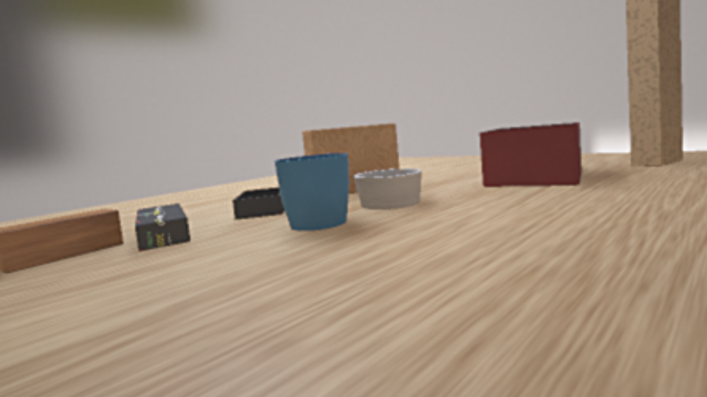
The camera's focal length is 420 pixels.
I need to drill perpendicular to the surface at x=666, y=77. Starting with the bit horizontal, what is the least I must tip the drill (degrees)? 0
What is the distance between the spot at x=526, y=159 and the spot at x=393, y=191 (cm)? 14.2
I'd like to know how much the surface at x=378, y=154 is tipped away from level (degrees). 90
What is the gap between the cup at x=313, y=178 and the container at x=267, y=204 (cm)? 4.0
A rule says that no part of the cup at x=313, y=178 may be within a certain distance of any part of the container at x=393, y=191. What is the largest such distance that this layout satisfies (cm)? 2.5
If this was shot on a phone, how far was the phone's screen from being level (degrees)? 81
